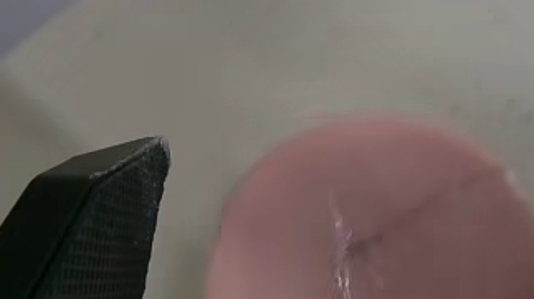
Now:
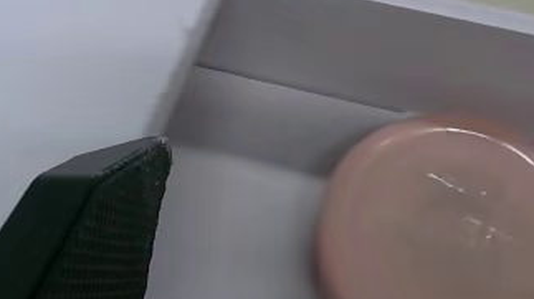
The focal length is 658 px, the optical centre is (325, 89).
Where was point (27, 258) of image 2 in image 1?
on the gripper
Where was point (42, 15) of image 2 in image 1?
out of view
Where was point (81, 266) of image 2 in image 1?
on the gripper
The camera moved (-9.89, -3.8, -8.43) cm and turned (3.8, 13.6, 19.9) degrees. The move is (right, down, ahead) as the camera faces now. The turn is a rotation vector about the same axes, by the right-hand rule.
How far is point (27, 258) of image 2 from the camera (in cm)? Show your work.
Match in image 1: it moves with the camera, so can't triangulate
Depth ≈ 6.3 cm
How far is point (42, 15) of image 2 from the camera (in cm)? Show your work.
Match in image 1: out of view, so can't triangulate
Depth ≈ 11.9 cm
